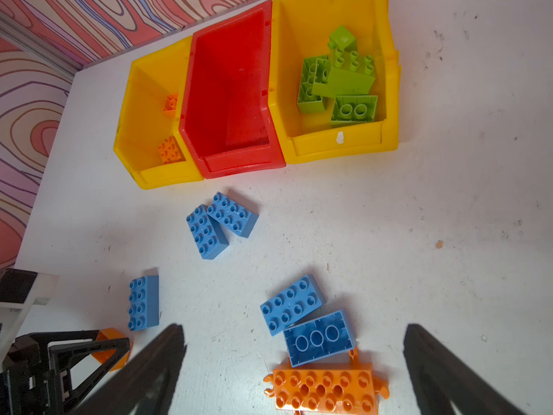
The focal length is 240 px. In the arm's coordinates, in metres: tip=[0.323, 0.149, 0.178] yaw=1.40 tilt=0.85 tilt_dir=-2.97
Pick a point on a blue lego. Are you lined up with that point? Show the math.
Blue lego: at (301, 299)
Where the gripper would land if lowered straight down: (353, 307)
Gap right in the image ≈ -0.051 m
Gap up in the image ≈ 0.006 m
Image right, in the arm's axes = (cos(yaw), sin(yaw)) = (cos(1.40), sin(1.40)) = (0.170, 0.985)
Image up, in the arm's axes = (-sin(yaw), cos(yaw)) = (-0.985, 0.170)
Move = gap right × image right + gap up × image up = -0.051 × (0.170, 0.985) + 0.006 × (-0.985, 0.170) = (-0.015, -0.049) m
Goal = tip + move = (0.323, 0.149) + (-0.015, -0.049) = (0.308, 0.100) m
Distance to move = √((-0.015)² + (-0.049)²) = 0.051 m
Lined up (within 0.02 m)? 0.051 ≥ 0.02, so no
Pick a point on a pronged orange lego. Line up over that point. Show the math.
Pronged orange lego: at (333, 389)
Where the gripper would land if lowered straight down: (353, 307)
Gap right in the image ≈ -0.020 m
Gap up in the image ≈ -0.064 m
Image right, in the arm's axes = (cos(yaw), sin(yaw)) = (cos(1.40), sin(1.40)) = (0.170, 0.985)
Image up, in the arm's axes = (-sin(yaw), cos(yaw)) = (-0.985, 0.170)
Move = gap right × image right + gap up × image up = -0.020 × (0.170, 0.985) + (-0.064) × (-0.985, 0.170) = (0.060, -0.031) m
Goal = tip + move = (0.323, 0.149) + (0.060, -0.031) = (0.383, 0.118) m
Distance to move = √(0.060² + (-0.031)²) = 0.068 m
Lined up already (within 0.02 m)? 0.068 ≥ 0.02, so no
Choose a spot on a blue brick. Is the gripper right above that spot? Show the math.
Blue brick: at (321, 337)
Where the gripper would land if lowered straight down: (353, 307)
Gap right in the image ≈ -0.029 m
Gap up in the image ≈ -0.025 m
Image right, in the arm's axes = (cos(yaw), sin(yaw)) = (cos(1.40), sin(1.40)) = (0.170, 0.985)
Image up, in the arm's axes = (-sin(yaw), cos(yaw)) = (-0.985, 0.170)
Move = gap right × image right + gap up × image up = -0.029 × (0.170, 0.985) + (-0.025) × (-0.985, 0.170) = (0.020, -0.033) m
Goal = tip + move = (0.323, 0.149) + (0.020, -0.033) = (0.343, 0.116) m
Distance to move = √(0.020² + (-0.033)²) = 0.039 m
Lined up (within 0.02 m)? 0.039 ≥ 0.02, so no
